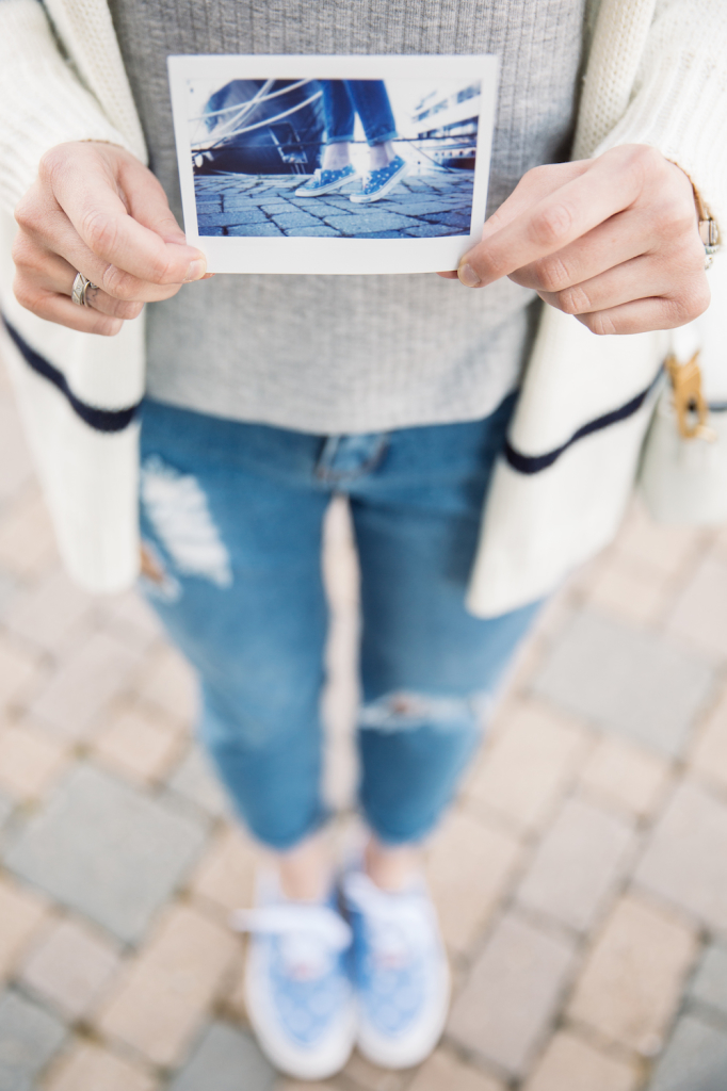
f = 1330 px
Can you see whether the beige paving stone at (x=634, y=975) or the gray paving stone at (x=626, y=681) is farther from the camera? gray paving stone
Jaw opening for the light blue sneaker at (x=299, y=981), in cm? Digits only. 8.9
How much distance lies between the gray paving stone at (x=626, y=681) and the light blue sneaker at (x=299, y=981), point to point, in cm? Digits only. 46.0
